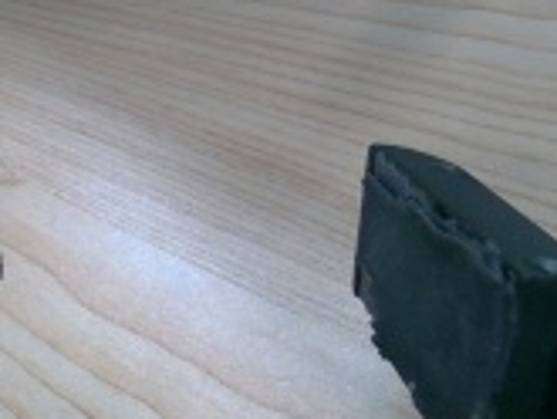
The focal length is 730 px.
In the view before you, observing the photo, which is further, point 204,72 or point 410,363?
point 204,72

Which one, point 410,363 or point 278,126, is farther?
point 278,126

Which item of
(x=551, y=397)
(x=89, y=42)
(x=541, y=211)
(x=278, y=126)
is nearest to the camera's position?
(x=551, y=397)

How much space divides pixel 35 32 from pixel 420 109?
0.11m

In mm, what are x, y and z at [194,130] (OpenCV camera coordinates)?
(-21, -19, 177)

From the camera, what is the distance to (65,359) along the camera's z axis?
0.16 meters

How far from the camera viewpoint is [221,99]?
7.03 inches

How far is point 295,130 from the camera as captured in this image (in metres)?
0.17

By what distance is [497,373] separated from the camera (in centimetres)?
8.0

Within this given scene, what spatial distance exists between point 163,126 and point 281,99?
30 mm

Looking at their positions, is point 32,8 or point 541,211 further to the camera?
point 32,8

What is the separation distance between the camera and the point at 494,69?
6.51 inches

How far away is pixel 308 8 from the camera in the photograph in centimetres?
18.5

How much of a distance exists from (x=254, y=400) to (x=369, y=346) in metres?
0.02

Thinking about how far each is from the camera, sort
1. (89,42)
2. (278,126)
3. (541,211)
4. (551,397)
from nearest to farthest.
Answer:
(551,397), (541,211), (278,126), (89,42)

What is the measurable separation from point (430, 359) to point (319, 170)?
0.08 metres

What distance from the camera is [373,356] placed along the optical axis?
0.14 m

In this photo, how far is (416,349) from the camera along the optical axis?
0.10 meters

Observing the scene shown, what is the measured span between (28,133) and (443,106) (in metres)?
0.10

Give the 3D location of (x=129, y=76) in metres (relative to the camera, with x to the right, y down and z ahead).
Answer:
(-0.039, -0.035, 0.189)

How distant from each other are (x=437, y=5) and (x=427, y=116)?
0.03 meters

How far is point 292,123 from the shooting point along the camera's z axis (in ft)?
0.56

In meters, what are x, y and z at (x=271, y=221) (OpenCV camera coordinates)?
(-0.002, 0.002, 0.161)
